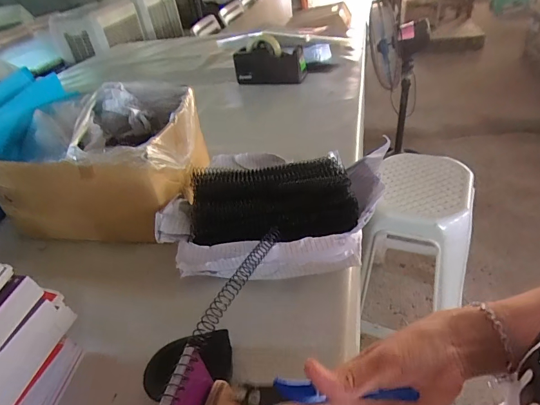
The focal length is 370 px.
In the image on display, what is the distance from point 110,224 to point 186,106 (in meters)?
0.207

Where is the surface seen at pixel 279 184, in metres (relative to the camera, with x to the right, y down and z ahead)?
(0.013, -0.024, 0.498)

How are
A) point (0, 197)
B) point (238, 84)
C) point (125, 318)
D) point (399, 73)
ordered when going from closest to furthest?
point (125, 318), point (0, 197), point (238, 84), point (399, 73)

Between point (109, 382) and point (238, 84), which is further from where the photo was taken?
point (238, 84)

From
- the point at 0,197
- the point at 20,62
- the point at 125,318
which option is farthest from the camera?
the point at 20,62

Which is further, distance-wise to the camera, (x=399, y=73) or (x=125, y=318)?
(x=399, y=73)

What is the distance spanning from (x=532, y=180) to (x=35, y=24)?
286.0 cm

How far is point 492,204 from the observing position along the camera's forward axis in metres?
1.568

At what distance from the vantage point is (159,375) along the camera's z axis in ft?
1.197

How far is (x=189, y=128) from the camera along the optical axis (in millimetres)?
569

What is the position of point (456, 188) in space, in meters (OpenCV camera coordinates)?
(0.477, -0.035, 0.933)

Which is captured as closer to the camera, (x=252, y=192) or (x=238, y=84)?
(x=252, y=192)

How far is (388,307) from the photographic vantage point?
1.260m

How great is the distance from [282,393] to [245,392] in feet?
0.079

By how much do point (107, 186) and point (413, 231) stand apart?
704mm

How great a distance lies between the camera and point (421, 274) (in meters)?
1.411

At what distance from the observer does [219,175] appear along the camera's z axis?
0.532m

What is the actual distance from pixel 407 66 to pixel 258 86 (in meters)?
0.838

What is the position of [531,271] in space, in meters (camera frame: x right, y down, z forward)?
(0.941, 0.247, 1.314)

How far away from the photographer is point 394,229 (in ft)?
2.964

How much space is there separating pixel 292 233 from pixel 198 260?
0.419 feet

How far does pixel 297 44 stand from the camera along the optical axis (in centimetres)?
97.1

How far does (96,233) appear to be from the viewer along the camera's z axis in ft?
1.754
